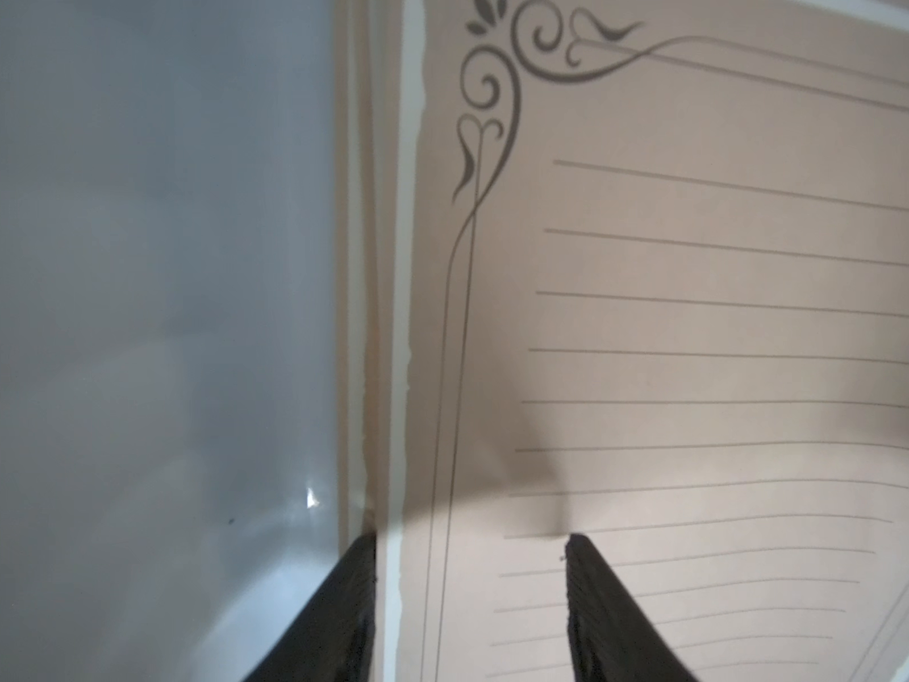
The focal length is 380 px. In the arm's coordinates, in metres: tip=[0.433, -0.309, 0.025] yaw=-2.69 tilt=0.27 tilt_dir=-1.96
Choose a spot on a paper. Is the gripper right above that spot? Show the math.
Paper: at (726, 354)
Where the gripper would land: (470, 550)
Gap right in the picture ≈ 0.060 m
Gap up in the picture ≈ 0.046 m
Picture right, in the arm's axes = (cos(yaw), sin(yaw)) = (cos(-2.69), sin(-2.69)) = (-0.900, -0.436)
Picture up, in the arm's axes = (-sin(yaw), cos(yaw)) = (0.436, -0.900)
Move = gap right * picture right + gap up * picture up = 0.060 * (-0.900, -0.436) + 0.046 * (0.436, -0.900) = (-0.034, -0.068) m
New position = tip + move = (0.433, -0.309) + (-0.034, -0.068) = (0.399, -0.377) m
Distance to move = sqrt((-0.034)^2 + (-0.068)^2) = 0.076 m
Lined up (within 0.02 m)? 0.076 >= 0.02, so no
